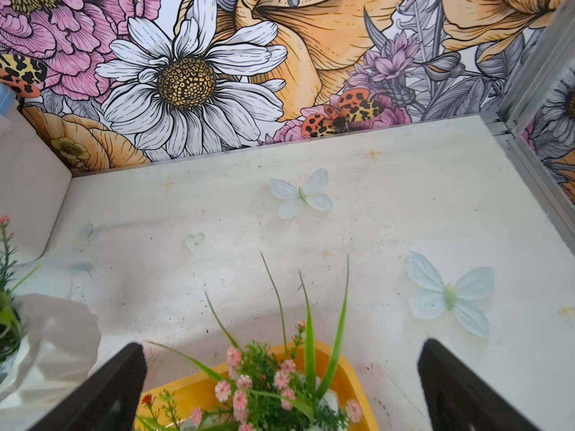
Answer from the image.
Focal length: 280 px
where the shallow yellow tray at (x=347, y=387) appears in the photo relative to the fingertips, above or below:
Below.
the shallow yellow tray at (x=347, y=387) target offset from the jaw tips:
Right by 6 centimetres / down by 17 centimetres / forward by 9 centimetres.
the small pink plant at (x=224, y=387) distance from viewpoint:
17 centimetres.
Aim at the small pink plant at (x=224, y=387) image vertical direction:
Down.
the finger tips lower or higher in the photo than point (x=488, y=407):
Higher.
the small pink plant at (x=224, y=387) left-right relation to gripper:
Left.
